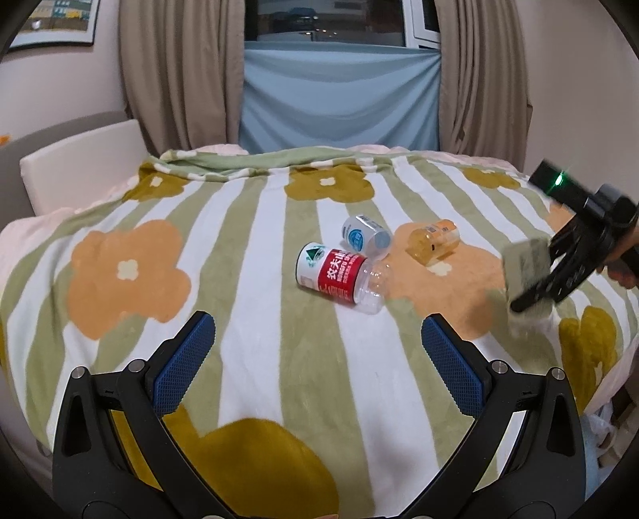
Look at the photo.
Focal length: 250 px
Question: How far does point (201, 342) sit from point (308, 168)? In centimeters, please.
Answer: Straight line: 73.3 cm.

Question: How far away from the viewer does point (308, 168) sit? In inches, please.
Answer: Close to 30.1 in.

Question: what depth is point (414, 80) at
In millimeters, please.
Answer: 1040 mm, roughly.

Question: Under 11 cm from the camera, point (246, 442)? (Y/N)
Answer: N

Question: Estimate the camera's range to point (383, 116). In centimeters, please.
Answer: 115.2 cm or so.

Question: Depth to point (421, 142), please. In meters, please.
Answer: Maybe 1.232 m.

